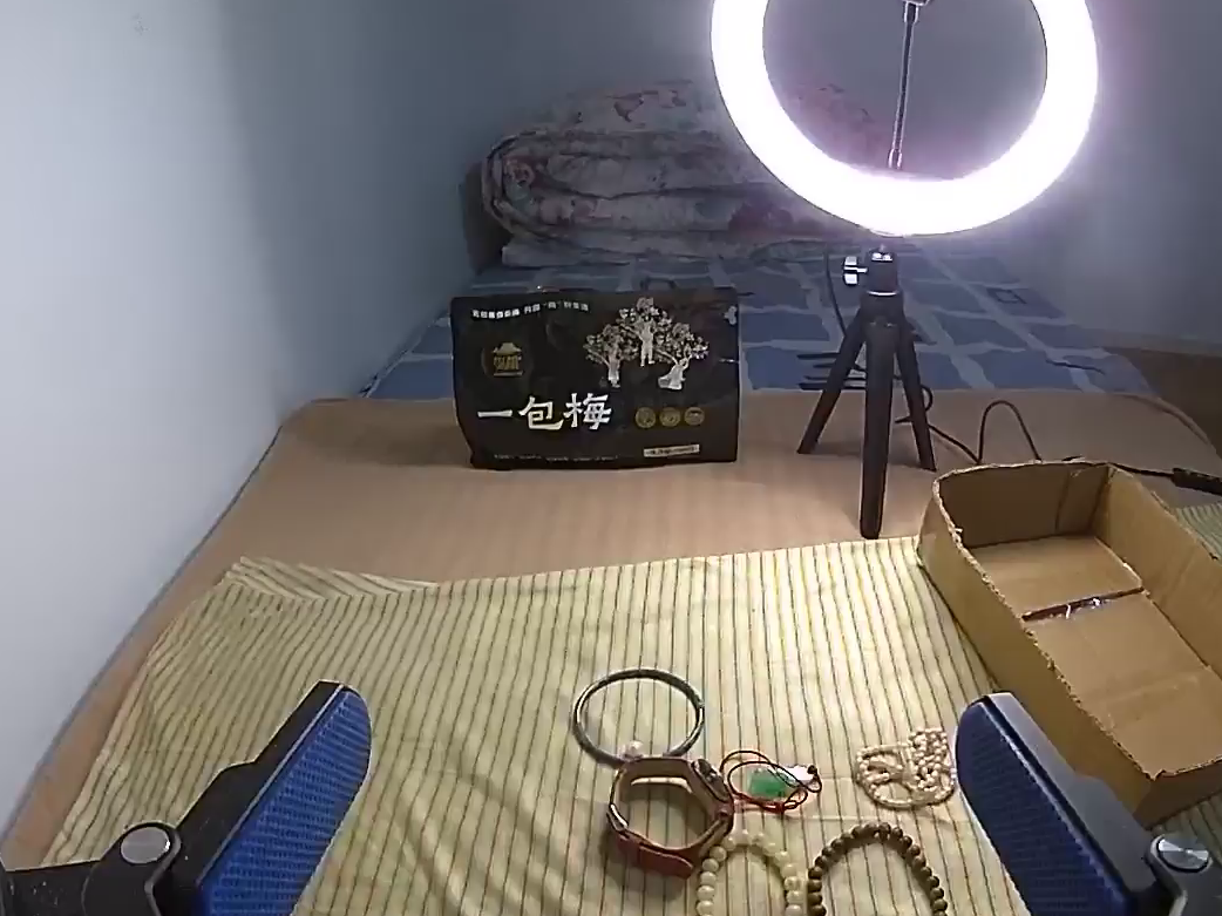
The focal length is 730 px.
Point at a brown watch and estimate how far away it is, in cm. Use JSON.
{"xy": [669, 815], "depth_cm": 32.4}
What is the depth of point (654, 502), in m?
0.563
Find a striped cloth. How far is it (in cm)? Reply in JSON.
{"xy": [443, 690], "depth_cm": 39.4}
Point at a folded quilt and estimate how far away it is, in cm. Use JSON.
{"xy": [608, 185], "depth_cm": 117.1}
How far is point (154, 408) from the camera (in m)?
0.471
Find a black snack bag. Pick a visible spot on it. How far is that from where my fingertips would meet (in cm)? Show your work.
Where the fingertips would meet: pixel (653, 679), depth ≈ 13.1 cm
Black snack bag: pixel (602, 379), depth ≈ 58.0 cm
Ahead = object depth - fingertip depth = 58.0 - 13.1 = 44.9 cm
Right of the fingertips ≈ -4.3 cm
Down from the fingertips ≈ -12.5 cm
Total distance = √(ahead² + right² + down²) = √(44.9² + (-4.3)² + (-12.5)²) = 46.8 cm
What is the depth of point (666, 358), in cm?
57.2
